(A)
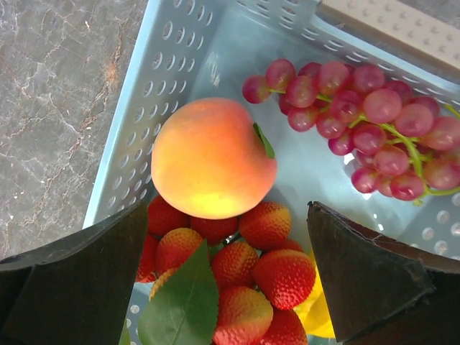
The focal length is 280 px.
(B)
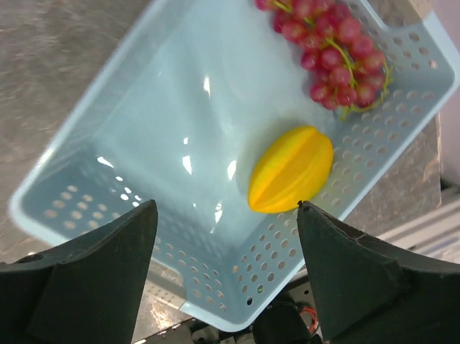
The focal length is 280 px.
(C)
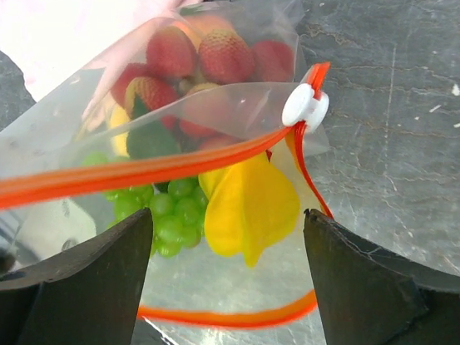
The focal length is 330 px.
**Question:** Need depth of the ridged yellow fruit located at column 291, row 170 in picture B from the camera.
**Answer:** 25.4 centimetres.

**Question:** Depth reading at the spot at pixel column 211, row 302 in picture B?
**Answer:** 24.4 centimetres.

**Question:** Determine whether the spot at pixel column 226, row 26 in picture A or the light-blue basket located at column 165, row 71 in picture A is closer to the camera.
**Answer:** The light-blue basket located at column 165, row 71 in picture A.

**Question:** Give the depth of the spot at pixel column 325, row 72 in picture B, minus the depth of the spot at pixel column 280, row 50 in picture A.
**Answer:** 6.8 centimetres.

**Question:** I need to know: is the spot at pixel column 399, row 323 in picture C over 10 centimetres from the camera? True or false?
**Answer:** False.

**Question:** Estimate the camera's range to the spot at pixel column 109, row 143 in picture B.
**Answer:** 25.5 centimetres.

